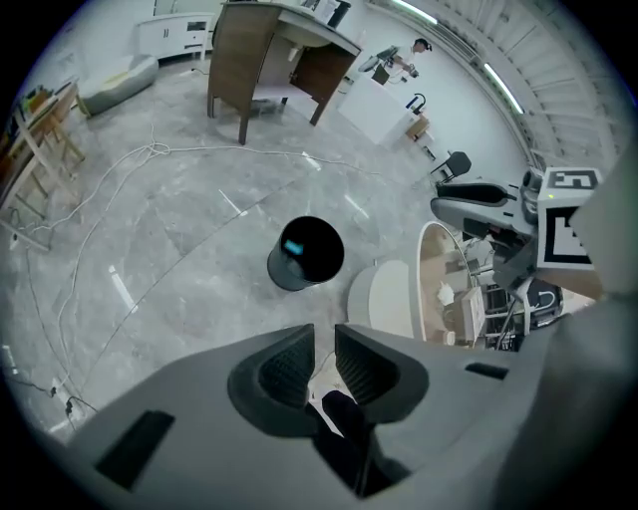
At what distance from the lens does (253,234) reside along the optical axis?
61.1cm

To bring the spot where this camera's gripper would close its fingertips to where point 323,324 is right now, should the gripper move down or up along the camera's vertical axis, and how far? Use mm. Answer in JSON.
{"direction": "down", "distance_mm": 262}

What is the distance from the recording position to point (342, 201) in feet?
3.00

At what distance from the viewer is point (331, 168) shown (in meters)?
0.97

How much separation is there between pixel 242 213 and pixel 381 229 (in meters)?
0.87

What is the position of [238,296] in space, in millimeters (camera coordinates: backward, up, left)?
(-515, -163, 309)

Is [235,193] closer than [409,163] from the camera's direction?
Yes

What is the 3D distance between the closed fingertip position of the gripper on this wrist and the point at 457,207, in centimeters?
17.8

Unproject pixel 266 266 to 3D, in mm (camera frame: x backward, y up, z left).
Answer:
(-598, -55, 223)

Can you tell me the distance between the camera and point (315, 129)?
1068 millimetres

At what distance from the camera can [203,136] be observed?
60.9 cm

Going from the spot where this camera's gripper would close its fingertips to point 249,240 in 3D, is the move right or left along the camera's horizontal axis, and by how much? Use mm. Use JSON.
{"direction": "left", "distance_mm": 307}

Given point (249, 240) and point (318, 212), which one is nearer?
point (249, 240)

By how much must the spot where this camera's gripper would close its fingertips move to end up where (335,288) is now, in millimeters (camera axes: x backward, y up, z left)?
(-600, -116, -62)

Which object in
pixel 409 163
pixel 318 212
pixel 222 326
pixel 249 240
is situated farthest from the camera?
pixel 409 163

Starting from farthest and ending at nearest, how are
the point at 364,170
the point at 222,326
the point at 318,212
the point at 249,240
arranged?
the point at 364,170 → the point at 318,212 → the point at 249,240 → the point at 222,326

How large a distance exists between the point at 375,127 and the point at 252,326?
213.8cm

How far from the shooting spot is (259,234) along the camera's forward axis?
62.4 centimetres

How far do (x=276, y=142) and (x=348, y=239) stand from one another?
77.9cm

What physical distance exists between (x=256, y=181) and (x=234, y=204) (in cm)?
17.8

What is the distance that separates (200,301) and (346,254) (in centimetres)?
69.2

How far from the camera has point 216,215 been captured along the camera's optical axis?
0.56 meters

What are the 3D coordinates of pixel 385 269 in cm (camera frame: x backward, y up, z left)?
(-61.2, -7.0, -27.5)

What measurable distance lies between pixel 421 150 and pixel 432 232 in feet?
13.07

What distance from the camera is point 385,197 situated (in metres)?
1.18

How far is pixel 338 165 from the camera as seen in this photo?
3.363 feet

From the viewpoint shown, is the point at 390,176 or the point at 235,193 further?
the point at 390,176
